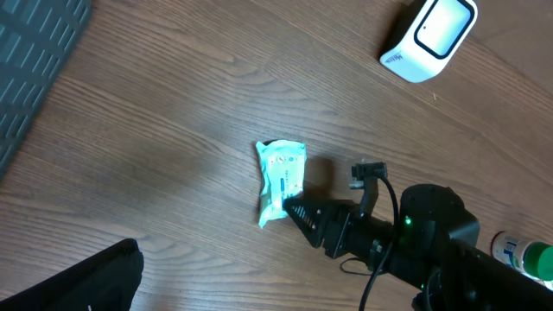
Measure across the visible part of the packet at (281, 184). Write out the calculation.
Real size: about 11.7 cm
Edges: (279, 139), (284, 217)
Size in the image = sqrt((284 - 279)^2 + (217 - 139)^2) = 78 px
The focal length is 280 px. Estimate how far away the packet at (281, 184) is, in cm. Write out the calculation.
Distance = focal length * real size / size in the image = 280 * 11.7 / 78 = 42.0 cm
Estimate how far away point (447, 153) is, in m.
0.53
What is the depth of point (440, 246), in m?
0.27
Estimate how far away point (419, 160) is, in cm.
51.7
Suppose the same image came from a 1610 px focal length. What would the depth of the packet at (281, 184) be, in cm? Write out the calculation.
Distance = focal length * real size / size in the image = 1610 * 11.7 / 78 = 241.5 cm
